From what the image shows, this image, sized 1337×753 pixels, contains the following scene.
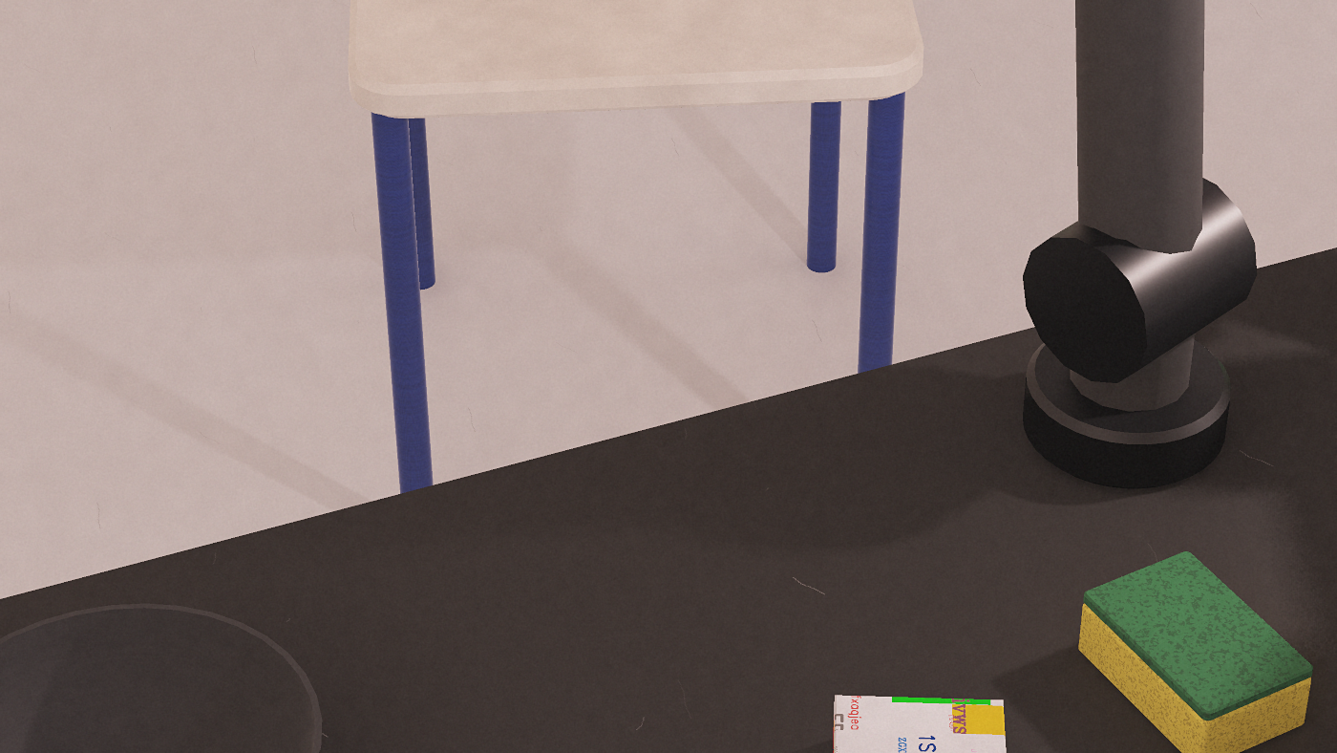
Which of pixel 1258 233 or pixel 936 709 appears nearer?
pixel 936 709

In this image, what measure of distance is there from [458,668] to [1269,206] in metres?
1.73

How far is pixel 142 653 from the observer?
134.5 cm

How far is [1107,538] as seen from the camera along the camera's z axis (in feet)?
4.80

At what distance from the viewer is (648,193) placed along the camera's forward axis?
2975mm

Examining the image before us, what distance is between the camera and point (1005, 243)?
114.32 inches

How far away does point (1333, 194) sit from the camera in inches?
116.81

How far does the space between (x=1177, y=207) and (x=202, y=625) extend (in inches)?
19.33

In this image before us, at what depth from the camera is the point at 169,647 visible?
1.34 m

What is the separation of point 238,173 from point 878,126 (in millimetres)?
904

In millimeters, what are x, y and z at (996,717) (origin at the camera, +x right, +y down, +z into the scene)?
(144, 149, 1326)

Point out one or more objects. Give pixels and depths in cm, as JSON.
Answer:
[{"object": "sponge", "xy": [1195, 657], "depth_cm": 134.3}]

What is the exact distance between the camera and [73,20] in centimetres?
324.6

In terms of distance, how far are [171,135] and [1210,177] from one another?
104.2 cm

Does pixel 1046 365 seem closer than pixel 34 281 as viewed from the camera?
Yes

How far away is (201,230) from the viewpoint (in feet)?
9.61

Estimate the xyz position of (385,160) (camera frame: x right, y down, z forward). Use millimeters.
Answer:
(-216, -165, 2309)

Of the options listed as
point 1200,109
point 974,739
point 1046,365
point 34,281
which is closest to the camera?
point 974,739
